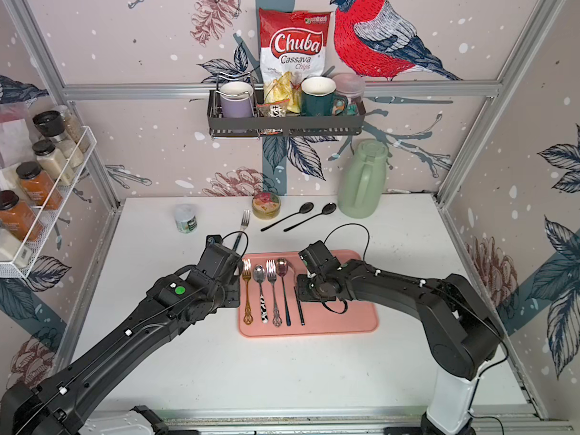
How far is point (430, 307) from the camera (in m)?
0.500
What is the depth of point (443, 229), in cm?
115.4
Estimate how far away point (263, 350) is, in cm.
89.9
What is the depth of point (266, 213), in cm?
115.9
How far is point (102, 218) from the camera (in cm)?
123.9
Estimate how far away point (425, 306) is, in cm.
50.3
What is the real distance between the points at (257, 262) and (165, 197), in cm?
45.7
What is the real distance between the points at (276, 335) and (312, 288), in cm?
18.0
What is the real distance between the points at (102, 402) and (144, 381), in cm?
41.4
